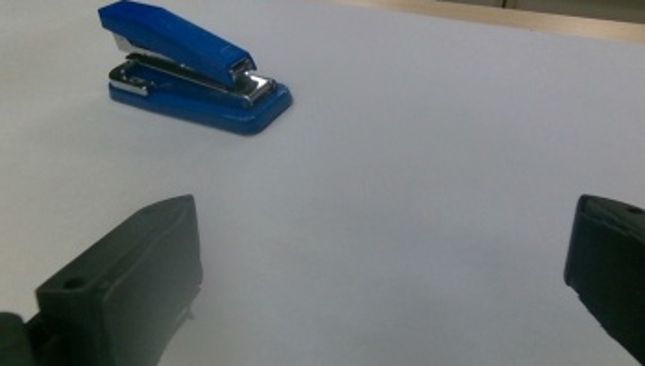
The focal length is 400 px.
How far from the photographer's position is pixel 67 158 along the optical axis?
24.8cm

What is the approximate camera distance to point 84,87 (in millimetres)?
314

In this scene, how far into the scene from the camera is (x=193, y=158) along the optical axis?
23.6cm

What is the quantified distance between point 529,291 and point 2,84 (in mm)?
395

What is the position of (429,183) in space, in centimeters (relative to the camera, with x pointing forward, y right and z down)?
(20.3, 5.5, 0.0)

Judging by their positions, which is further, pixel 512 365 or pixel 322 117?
pixel 322 117

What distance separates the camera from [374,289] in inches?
6.38

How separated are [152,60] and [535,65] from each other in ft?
0.878

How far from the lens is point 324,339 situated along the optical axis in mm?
149

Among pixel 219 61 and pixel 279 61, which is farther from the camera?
pixel 279 61

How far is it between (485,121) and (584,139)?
0.055 meters

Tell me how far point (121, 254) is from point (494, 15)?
441mm

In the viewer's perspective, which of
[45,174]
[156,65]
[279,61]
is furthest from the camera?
[279,61]

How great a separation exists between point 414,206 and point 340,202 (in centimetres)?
3.6

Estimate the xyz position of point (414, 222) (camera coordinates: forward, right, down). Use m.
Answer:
(0.185, 0.043, 0.018)

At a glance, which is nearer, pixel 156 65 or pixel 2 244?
pixel 2 244

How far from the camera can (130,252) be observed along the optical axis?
69mm

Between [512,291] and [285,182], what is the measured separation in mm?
120

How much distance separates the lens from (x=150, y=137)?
25.6cm

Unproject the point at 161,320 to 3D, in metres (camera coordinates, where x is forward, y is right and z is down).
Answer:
(0.075, -0.029, 0.025)

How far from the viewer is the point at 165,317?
0.250ft

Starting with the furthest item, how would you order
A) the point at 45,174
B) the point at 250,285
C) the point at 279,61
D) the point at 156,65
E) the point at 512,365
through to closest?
the point at 279,61 > the point at 156,65 > the point at 45,174 > the point at 250,285 > the point at 512,365

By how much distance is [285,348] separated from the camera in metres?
0.148
